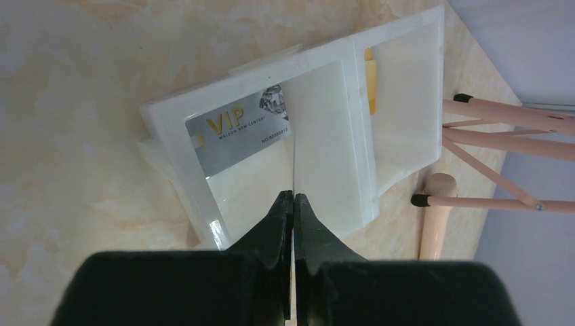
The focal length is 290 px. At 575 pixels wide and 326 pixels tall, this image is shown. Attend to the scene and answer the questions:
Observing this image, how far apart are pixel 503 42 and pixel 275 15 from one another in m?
0.45

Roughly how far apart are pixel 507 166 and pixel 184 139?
0.92 meters

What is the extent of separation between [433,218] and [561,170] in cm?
51.9

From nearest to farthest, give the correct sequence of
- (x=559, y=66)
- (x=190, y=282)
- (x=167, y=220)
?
(x=190, y=282), (x=167, y=220), (x=559, y=66)

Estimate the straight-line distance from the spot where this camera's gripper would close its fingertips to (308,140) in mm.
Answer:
90

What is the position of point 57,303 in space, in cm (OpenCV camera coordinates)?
(-14.3, 8.6, 17.6)

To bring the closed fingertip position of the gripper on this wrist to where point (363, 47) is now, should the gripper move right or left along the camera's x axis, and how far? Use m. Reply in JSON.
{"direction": "right", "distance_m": 0.044}

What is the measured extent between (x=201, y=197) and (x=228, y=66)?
0.12m

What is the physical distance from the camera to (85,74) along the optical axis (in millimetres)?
160

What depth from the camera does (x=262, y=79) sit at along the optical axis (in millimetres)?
142

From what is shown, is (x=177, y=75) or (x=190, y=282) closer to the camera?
(x=190, y=282)

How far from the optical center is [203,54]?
199mm

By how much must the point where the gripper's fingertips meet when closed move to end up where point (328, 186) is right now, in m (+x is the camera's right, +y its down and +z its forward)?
(0.029, 0.000, 0.089)

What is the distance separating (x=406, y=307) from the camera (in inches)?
1.18

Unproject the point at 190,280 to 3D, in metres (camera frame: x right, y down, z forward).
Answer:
(-0.011, 0.013, 0.032)

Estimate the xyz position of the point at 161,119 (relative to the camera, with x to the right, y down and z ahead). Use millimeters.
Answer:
(-53, -17, 118)

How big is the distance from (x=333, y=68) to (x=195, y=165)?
0.10 meters

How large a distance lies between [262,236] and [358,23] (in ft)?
0.88

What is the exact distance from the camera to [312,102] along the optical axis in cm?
20.7

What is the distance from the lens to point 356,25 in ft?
0.95

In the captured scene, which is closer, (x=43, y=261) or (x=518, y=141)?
(x=43, y=261)

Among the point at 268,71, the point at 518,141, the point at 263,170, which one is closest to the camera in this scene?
the point at 268,71

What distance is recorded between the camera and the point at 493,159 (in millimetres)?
702

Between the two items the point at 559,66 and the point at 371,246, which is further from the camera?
the point at 559,66

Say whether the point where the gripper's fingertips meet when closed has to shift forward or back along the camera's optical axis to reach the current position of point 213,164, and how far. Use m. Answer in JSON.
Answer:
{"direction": "forward", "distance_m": 0.046}

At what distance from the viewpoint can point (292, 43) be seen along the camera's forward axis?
0.800ft

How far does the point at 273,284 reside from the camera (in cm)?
4.5
